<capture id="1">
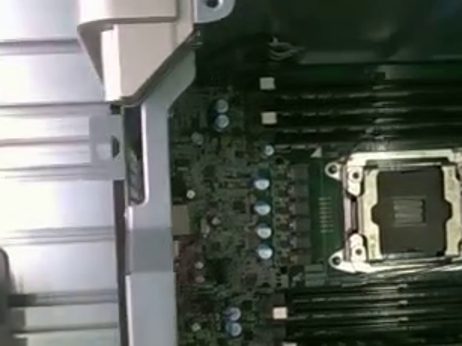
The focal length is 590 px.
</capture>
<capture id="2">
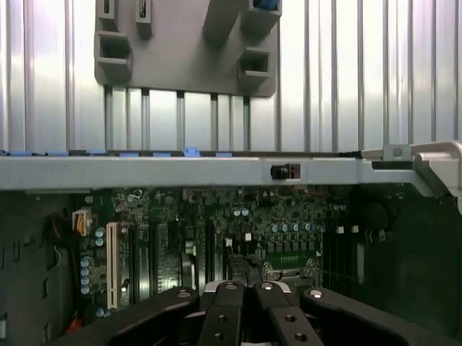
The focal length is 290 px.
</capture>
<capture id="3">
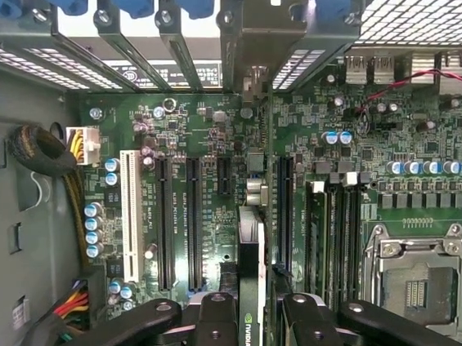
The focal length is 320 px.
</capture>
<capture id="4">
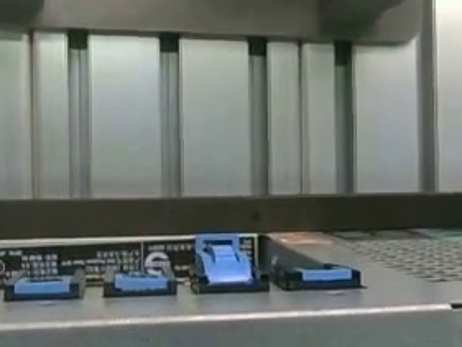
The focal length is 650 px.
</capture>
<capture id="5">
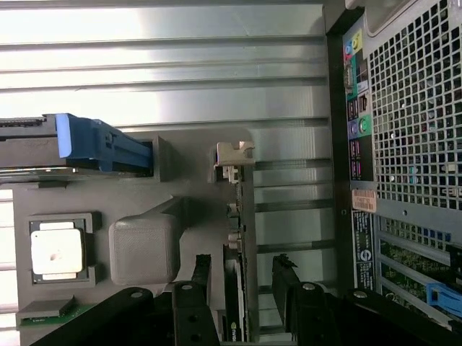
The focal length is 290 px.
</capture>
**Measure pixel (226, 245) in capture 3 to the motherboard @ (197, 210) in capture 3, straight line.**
3.1 cm.

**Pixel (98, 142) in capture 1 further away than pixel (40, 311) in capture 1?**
No.

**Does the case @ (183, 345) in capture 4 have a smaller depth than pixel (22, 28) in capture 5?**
Yes.

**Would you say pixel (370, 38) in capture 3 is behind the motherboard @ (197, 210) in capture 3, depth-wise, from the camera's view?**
No.

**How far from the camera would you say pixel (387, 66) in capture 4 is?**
30.3 cm.

